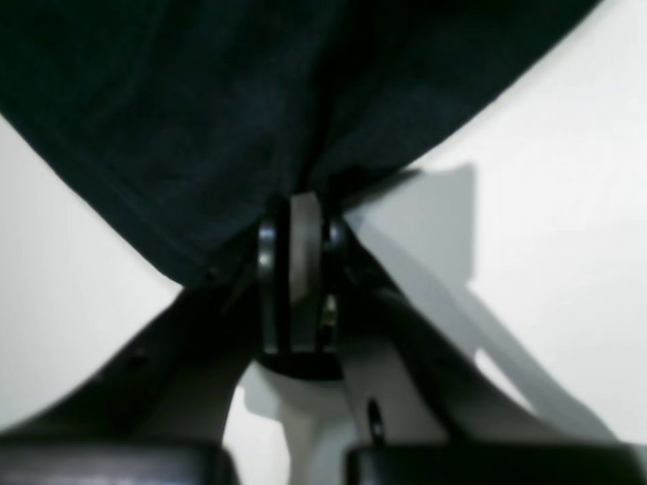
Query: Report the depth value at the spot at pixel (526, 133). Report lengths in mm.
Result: 106 mm
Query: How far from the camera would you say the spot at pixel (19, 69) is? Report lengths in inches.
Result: 7.2 in
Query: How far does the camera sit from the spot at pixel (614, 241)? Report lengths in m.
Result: 0.102 m
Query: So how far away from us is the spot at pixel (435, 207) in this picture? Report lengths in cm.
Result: 11.7 cm
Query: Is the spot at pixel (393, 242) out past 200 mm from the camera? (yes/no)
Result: No
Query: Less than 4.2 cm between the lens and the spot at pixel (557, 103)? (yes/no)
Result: No
